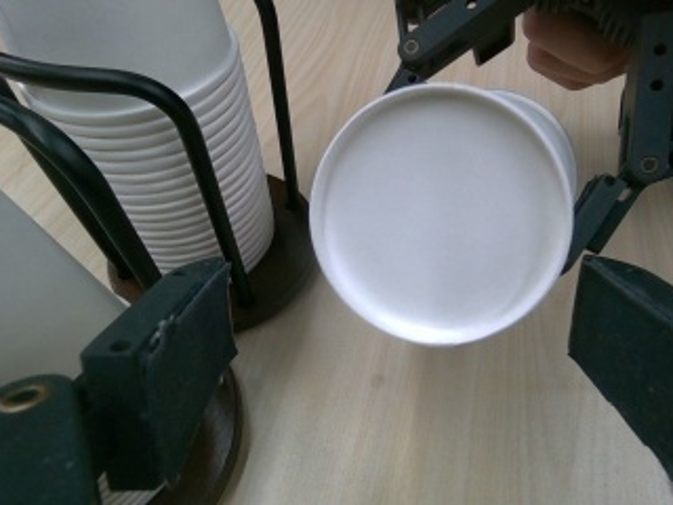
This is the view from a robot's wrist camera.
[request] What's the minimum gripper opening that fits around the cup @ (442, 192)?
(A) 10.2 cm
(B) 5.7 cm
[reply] B
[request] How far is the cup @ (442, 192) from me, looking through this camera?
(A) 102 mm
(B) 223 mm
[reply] A
